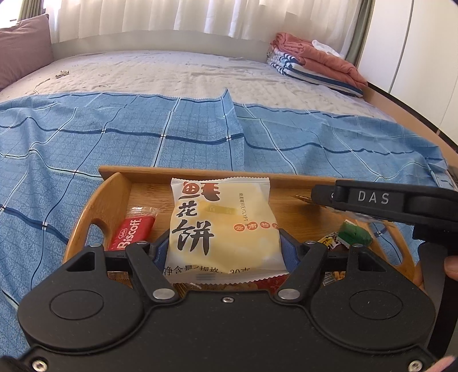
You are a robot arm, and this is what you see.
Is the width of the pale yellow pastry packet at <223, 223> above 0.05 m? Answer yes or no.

yes

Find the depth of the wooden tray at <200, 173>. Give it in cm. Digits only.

24.9

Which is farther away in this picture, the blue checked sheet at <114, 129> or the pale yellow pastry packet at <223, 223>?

blue checked sheet

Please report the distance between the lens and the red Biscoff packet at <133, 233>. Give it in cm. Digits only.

16.6

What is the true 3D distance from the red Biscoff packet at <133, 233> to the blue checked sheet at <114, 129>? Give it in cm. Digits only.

22.9

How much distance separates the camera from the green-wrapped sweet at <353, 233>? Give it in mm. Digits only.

208

